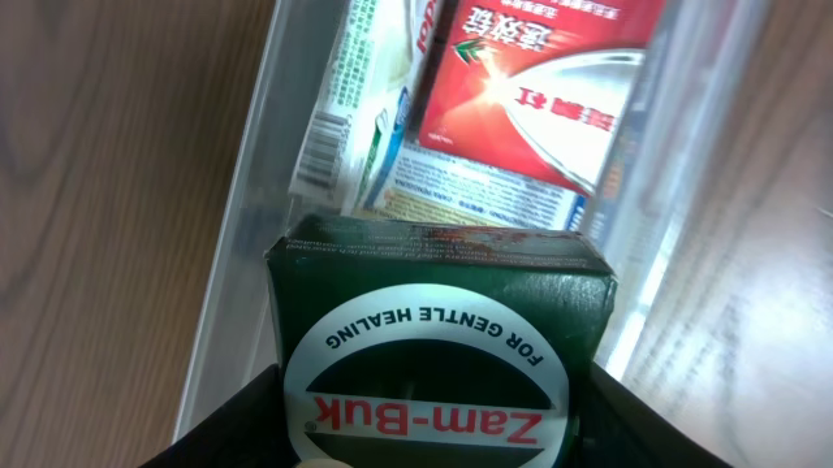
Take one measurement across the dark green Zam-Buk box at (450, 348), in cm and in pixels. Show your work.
Physical span ≈ 5.7 cm
Endpoints: (278, 337), (591, 358)
Span in the image = √((591 - 278)² + (358 - 337)²) = 314 px
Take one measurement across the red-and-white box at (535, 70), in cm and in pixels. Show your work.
Physical span ≈ 6.5 cm
Endpoints: (447, 44), (627, 98)
Span in the image = √((627 - 447)² + (98 - 44)²) = 188 px
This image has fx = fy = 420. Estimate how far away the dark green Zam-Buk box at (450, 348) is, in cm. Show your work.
Depth = focal length × physical span / span in the image = 420 × 5.7 / 314 = 7.6 cm
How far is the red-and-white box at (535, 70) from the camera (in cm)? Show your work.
Depth = focal length × physical span / span in the image = 420 × 6.5 / 188 = 14.5 cm
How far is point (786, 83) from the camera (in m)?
0.189
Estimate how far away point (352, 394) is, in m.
0.079
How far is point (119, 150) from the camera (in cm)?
26.4
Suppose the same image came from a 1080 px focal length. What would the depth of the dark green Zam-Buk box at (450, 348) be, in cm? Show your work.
Depth = focal length × physical span / span in the image = 1080 × 5.7 / 314 = 19.6 cm
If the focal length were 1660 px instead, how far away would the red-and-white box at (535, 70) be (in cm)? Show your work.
Depth = focal length × physical span / span in the image = 1660 × 6.5 / 188 = 57.4 cm
